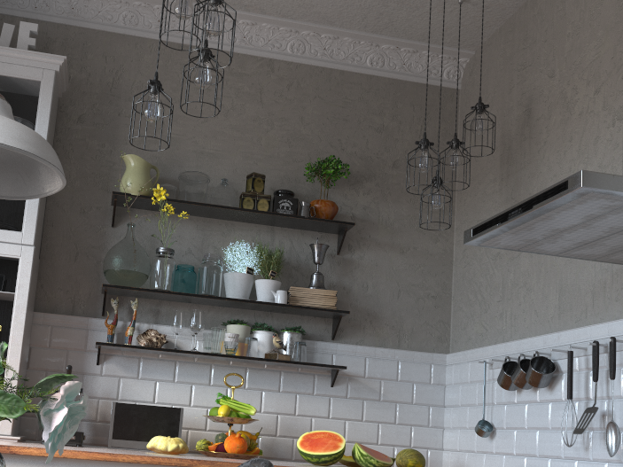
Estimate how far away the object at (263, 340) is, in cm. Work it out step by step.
Endpoints: (263, 322), (263, 358)
Actual size: about 19.0 cm
Apparent size = 358 - 322 = 36 px
Focal length: about 780 px
Depth = focal length * actual size / apparent size = 780 * 19.0 / 36 = 411.7 cm
